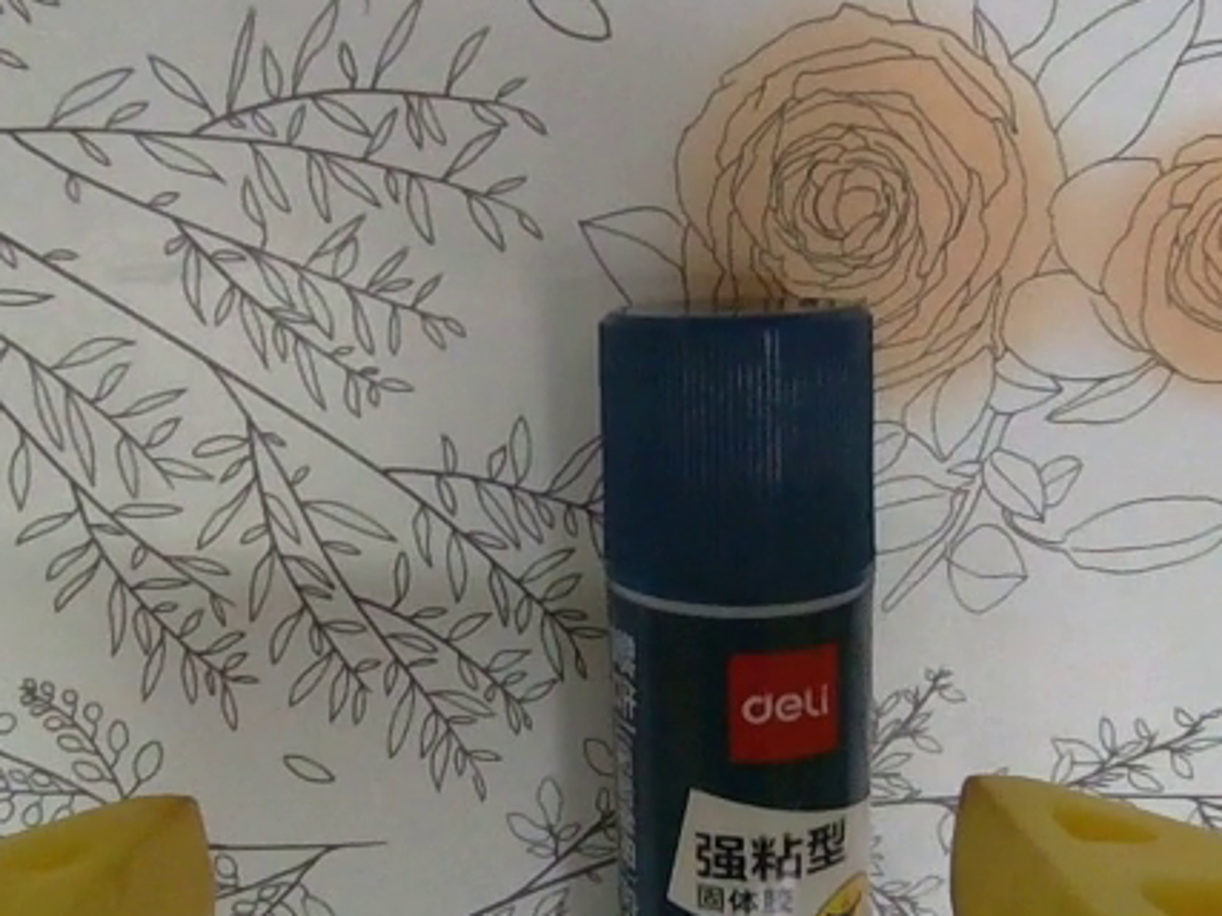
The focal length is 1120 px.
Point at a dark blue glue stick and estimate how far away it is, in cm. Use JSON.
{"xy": [739, 694], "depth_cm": 9.7}
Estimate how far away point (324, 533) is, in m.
0.118
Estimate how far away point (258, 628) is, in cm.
11.9
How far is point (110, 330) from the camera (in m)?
0.113
